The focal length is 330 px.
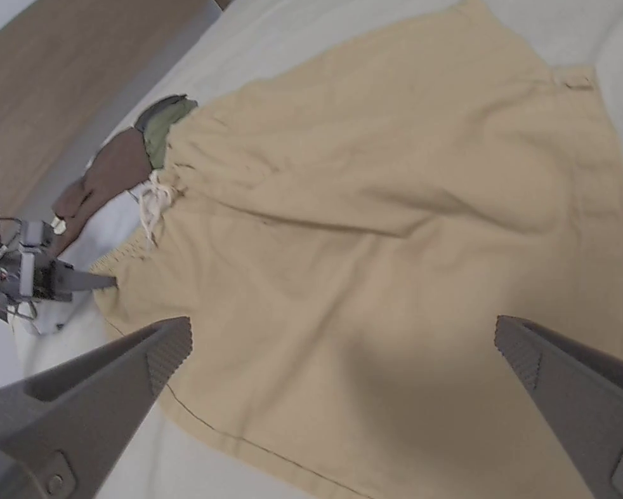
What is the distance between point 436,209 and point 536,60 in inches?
5.88

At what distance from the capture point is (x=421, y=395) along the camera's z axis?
155mm

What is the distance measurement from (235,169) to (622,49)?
0.33 meters

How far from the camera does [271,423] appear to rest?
198 mm

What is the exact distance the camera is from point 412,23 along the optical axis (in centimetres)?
30.5

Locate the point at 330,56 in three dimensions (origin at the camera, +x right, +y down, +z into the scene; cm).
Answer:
(2.2, -23.9, 36.5)

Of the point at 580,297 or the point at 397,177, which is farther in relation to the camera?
the point at 397,177

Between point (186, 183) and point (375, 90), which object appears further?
point (186, 183)

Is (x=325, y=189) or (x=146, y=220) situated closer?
(x=325, y=189)

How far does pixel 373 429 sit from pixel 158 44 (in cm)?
127.7

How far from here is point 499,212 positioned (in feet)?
0.53

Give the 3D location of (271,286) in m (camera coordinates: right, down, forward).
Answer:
(-0.027, 0.025, 0.232)

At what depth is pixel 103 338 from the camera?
0.36 m

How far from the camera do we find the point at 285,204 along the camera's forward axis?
0.769 ft

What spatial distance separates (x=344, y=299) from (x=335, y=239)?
0.139 feet

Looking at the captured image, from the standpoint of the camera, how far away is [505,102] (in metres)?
0.15

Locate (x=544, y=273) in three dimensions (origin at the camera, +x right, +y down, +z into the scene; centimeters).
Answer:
(11.4, 1.8, 14.3)

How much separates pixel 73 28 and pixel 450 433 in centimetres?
127.6

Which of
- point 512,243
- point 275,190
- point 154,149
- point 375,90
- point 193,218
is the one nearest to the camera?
point 512,243

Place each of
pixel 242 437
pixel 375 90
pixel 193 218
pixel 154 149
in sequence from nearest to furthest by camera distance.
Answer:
pixel 242 437 < pixel 375 90 < pixel 193 218 < pixel 154 149

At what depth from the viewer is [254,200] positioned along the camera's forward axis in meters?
0.26

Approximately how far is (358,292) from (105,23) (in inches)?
47.68

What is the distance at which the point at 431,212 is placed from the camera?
7.37 inches
